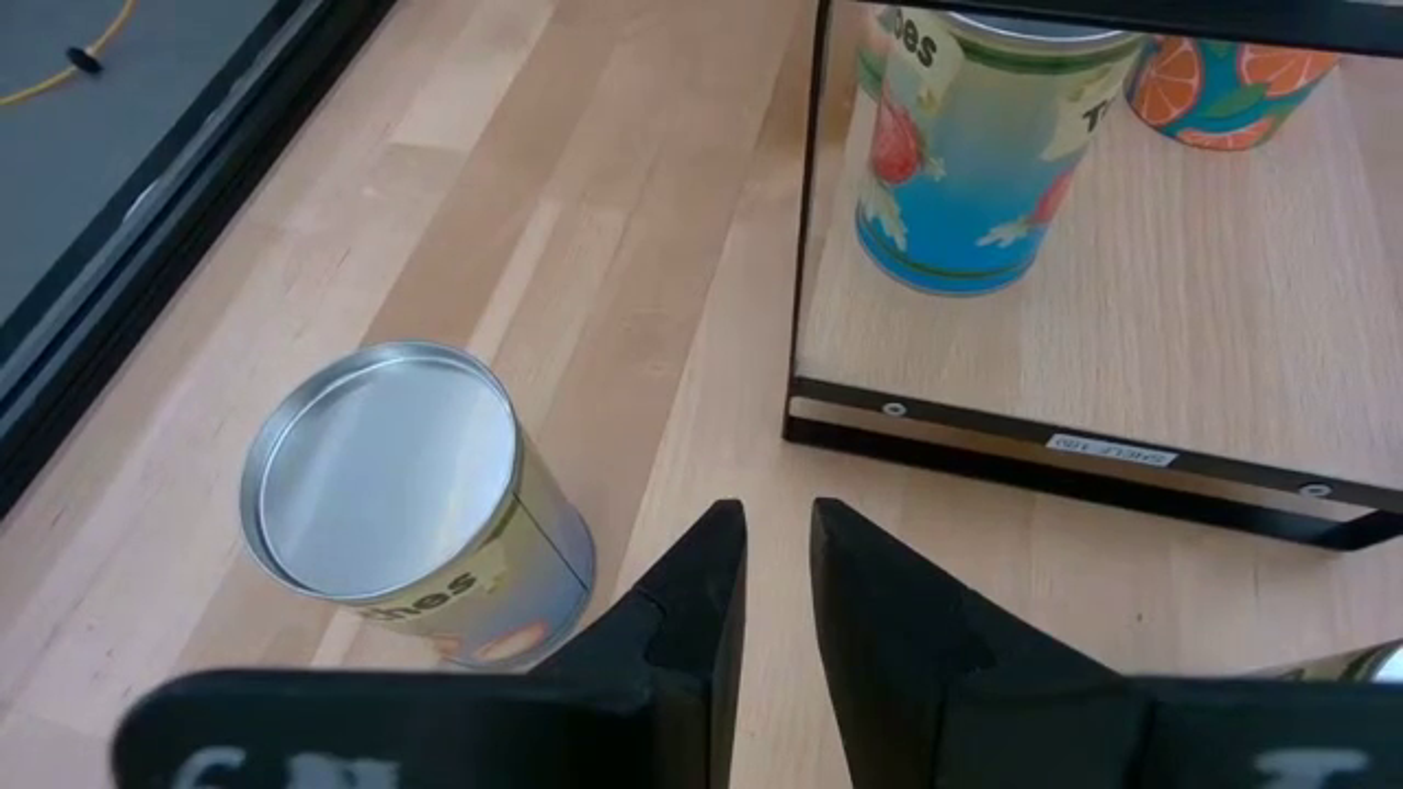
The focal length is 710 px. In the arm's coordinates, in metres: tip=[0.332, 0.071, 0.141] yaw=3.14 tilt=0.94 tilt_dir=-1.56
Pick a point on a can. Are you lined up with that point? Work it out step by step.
Can: pixel (411, 518)
Spot straight below the gripper: (753, 708)
Offset right in the picture: about -0.082 m
Offset up in the picture: about 0.026 m
Picture right, in the arm's axes = (cos(yaw), sin(yaw)) = (cos(3.14), sin(3.14)) = (-1.000, 0.002)
Picture up, in the arm's axes = (-sin(yaw), cos(yaw)) = (-0.002, -1.000)
Move = offset right * picture right + offset up * picture up = -0.082 * (-1.000, 0.002) + 0.026 * (-0.002, -1.000) = (0.082, -0.026) m
New position = tip + move = (0.332, 0.071) + (0.082, -0.026) = (0.414, 0.045) m
Distance to move = sqrt(0.082^2 + (-0.026)^2) = 0.086 m
Lined up (within 0.02 m)? 0.086 >= 0.02, so no
